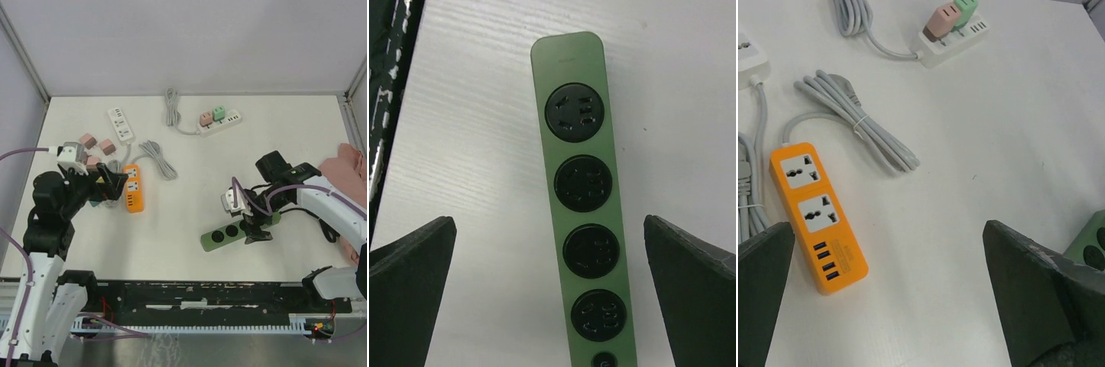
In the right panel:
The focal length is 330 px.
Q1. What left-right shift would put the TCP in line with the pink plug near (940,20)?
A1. Roughly 73 mm to the right.

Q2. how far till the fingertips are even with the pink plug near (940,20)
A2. The pink plug near (940,20) is 396 mm ahead.

